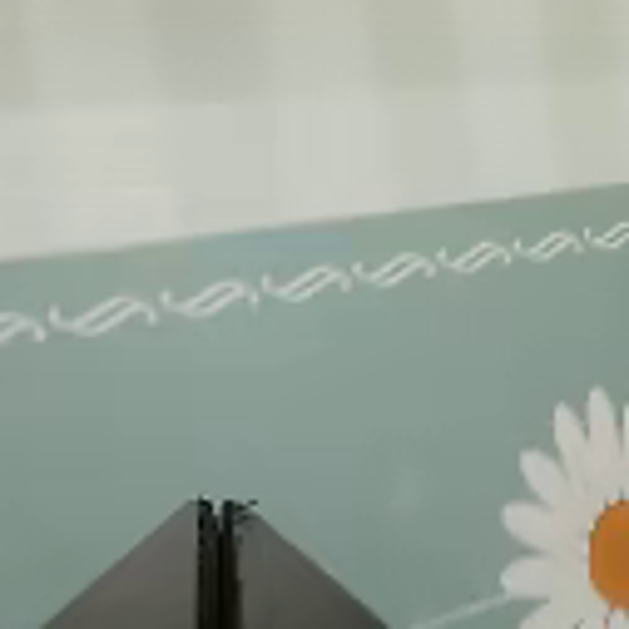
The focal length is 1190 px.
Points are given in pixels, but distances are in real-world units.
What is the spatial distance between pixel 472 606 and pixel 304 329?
0.11 metres

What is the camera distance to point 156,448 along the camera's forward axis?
34.2cm

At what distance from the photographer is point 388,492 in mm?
384

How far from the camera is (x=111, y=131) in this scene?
0.34 m

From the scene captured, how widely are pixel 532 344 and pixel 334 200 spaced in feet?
0.31

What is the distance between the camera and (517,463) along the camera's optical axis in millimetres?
414

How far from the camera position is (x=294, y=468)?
367mm

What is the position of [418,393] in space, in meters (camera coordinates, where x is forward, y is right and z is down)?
(0.394, 0.034, 0.026)

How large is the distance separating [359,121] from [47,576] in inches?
6.89

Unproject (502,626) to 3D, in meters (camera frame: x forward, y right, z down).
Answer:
(0.404, 0.064, 0.106)

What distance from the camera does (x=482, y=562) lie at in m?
0.40

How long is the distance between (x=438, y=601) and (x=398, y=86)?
17.1cm

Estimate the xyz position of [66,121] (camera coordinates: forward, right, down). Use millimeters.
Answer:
(334, -70, -55)

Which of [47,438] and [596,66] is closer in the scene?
[47,438]

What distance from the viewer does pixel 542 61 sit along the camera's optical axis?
437mm

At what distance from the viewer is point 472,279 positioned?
41.0 cm

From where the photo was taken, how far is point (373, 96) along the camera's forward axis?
39.4 cm

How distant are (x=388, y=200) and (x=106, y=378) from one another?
0.12m
